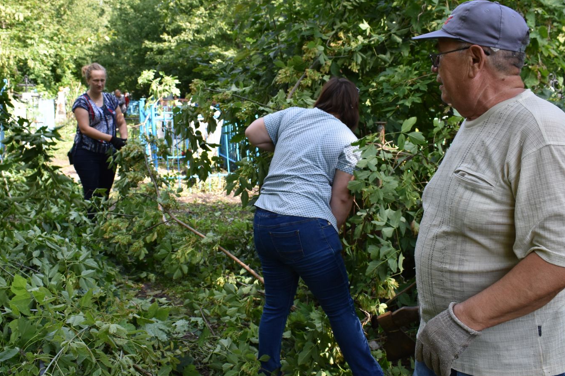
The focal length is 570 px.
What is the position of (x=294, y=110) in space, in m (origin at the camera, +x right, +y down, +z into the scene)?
(0.06, -0.41, 3.02)

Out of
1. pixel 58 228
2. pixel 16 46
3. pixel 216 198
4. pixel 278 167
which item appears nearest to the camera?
pixel 278 167

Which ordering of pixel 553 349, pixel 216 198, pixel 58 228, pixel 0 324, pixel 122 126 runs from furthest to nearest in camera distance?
pixel 216 198
pixel 122 126
pixel 58 228
pixel 0 324
pixel 553 349

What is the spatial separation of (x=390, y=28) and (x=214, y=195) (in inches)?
246

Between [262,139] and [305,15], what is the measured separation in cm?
153

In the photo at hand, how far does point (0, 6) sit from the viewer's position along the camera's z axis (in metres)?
12.3

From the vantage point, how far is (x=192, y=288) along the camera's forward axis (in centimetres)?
472

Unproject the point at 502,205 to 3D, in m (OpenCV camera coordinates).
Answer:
(0.53, 0.04, 1.39)

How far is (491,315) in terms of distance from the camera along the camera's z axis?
1370mm

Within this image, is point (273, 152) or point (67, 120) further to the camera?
point (67, 120)

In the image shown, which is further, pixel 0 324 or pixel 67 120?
pixel 67 120

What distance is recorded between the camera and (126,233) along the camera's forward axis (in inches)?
181

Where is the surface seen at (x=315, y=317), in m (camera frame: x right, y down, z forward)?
(0.17, 0.69, 3.06)

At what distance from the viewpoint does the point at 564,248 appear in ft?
4.26

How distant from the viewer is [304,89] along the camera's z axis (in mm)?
3951

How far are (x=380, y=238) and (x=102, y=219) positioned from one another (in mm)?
2709

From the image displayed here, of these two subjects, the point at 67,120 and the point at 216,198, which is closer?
the point at 216,198

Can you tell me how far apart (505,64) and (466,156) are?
260 mm

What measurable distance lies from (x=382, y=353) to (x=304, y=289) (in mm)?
672

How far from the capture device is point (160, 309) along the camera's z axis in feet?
8.00

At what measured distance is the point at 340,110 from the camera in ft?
9.81

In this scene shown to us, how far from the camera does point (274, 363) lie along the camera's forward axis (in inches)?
120

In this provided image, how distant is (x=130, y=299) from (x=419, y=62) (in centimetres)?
238
